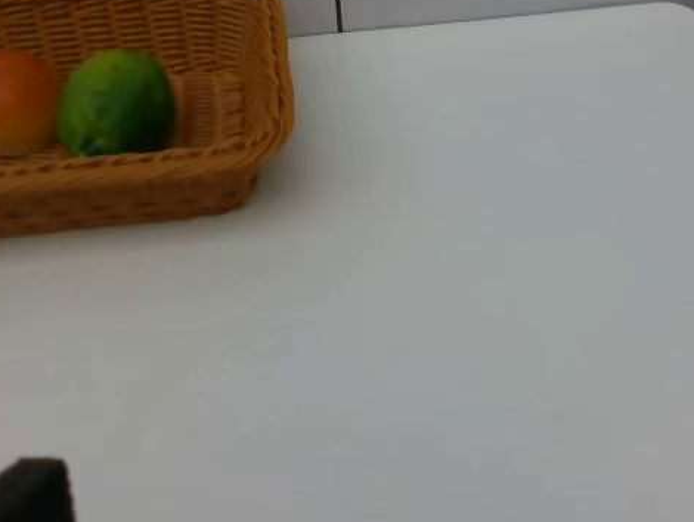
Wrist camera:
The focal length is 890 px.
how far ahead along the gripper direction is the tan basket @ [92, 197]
approx. 36.5 cm
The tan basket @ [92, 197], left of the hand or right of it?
left
